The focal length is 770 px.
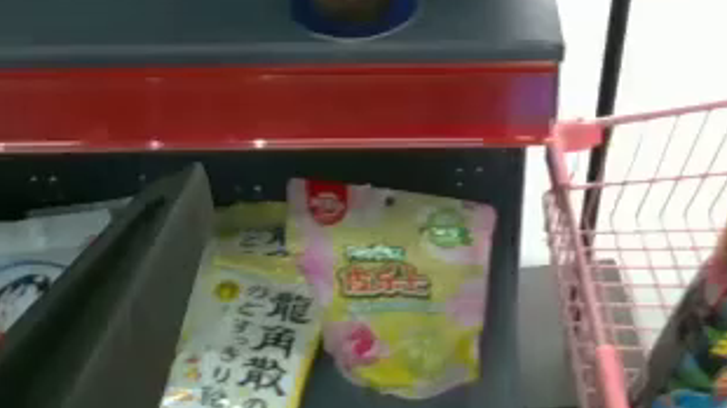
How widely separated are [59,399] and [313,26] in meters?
0.311

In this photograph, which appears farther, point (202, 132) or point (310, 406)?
point (310, 406)

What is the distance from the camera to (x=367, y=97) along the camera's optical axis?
37.1 centimetres

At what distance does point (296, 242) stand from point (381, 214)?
3.11 inches

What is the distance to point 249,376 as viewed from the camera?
2.353 ft

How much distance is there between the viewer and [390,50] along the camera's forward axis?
366 mm

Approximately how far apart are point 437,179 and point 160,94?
49.1cm

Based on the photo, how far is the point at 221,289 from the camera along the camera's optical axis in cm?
78.2

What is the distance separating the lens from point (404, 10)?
0.373 meters

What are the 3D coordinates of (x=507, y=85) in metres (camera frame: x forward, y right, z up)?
(0.363, 0.069, 0.056)

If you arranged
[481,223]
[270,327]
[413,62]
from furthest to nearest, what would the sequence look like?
[270,327] > [481,223] > [413,62]

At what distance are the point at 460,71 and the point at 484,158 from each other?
18.90 inches

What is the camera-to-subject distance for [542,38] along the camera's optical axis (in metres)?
0.360

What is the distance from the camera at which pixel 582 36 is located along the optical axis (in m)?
2.051

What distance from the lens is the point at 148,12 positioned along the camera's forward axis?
0.409 meters

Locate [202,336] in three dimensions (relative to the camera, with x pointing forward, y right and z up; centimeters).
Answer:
(74.7, -14.9, -12.6)

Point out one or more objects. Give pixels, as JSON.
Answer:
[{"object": "pink wire cart", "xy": [608, 359]}]

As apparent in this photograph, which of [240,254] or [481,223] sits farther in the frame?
[240,254]
